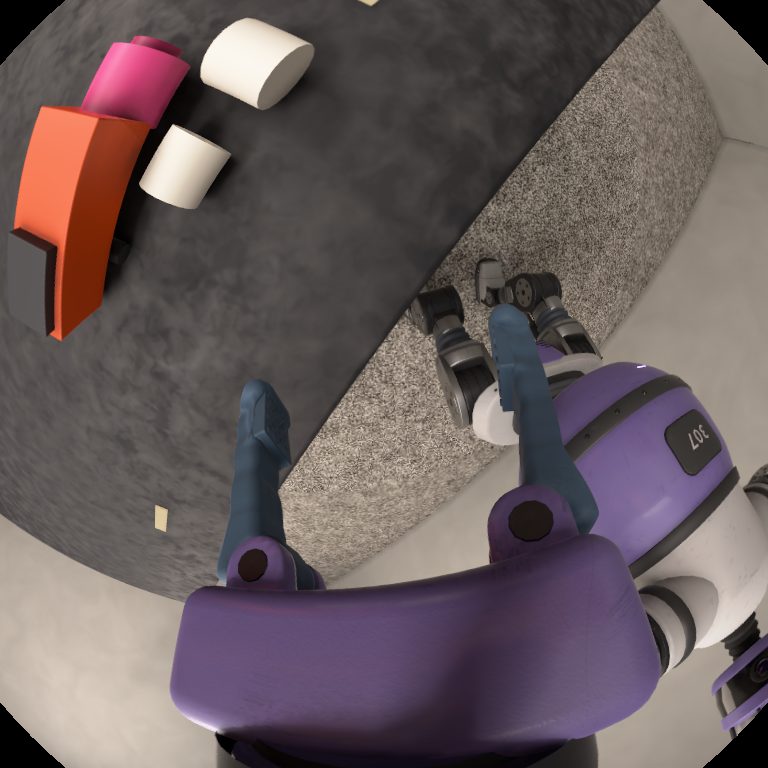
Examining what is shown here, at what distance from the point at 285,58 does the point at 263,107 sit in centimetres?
5.8

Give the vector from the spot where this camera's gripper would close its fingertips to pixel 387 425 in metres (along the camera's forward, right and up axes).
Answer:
(1.396, 0.020, -0.221)

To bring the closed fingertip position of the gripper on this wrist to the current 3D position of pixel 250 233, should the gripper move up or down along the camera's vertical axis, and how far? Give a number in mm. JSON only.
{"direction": "up", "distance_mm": 147}

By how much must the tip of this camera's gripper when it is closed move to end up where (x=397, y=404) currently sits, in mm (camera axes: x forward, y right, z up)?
(1326, 68, -108)

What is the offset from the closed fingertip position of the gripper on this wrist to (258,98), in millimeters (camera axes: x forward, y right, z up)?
(12, -99, 221)

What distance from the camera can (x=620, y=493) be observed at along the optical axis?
0.905 ft

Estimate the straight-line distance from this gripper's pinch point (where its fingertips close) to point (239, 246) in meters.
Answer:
0.240

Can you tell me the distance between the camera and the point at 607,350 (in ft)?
4.791

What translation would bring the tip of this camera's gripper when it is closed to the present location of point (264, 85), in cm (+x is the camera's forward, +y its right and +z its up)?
(0.1, -9.0, 22.3)

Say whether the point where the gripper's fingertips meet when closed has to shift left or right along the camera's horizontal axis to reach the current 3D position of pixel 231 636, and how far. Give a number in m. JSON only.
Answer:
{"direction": "left", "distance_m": 0.025}

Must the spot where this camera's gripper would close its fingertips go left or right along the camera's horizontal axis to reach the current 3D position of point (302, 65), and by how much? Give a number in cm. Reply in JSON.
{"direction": "left", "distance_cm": 7.0}

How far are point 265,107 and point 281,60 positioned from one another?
0.061 m

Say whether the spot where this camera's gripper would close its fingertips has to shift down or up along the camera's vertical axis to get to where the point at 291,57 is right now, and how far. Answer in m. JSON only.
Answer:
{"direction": "up", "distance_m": 0.246}

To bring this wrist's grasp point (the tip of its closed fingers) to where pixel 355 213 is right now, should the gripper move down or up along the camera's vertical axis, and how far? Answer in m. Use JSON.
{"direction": "up", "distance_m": 0.165}

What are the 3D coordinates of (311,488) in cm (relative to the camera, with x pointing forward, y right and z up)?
(173.7, -44.6, -64.2)

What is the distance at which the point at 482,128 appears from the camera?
0.750 feet

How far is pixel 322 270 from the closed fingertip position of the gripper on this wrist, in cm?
21.0

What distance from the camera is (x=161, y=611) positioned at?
1.660 m

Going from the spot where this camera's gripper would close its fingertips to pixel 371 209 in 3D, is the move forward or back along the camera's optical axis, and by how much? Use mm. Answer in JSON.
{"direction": "forward", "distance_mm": 136}

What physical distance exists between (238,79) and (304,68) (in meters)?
0.073
